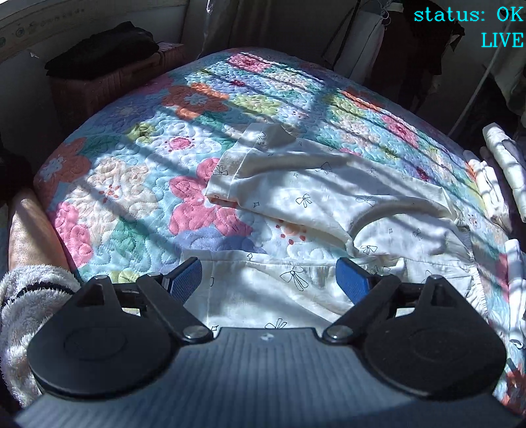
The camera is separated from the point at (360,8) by 898 millimetres.
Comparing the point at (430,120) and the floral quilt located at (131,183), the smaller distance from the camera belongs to the floral quilt located at (131,183).
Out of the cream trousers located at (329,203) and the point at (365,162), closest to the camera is the cream trousers located at (329,203).
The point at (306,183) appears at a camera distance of 430 millimetres.
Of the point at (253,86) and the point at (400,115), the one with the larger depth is the point at (400,115).
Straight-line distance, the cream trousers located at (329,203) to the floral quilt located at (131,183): 325 millimetres.
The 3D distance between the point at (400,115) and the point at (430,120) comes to 544 millimetres.
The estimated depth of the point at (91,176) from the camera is 350 millimetres.
